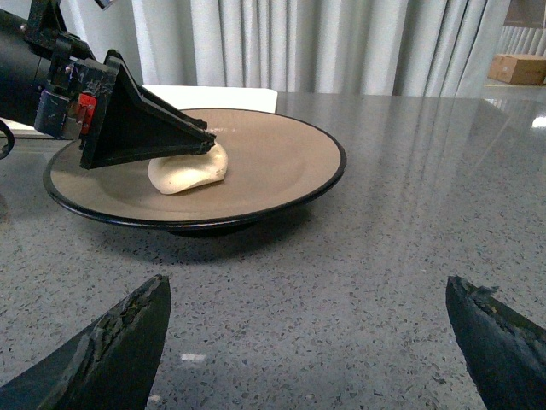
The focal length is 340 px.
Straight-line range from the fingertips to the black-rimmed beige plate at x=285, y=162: 21.0 cm.
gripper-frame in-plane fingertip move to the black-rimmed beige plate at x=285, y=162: 0.2 cm right, 4.5 cm down.
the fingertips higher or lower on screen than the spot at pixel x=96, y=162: Lower.
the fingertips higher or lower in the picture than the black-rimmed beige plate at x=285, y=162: Lower.
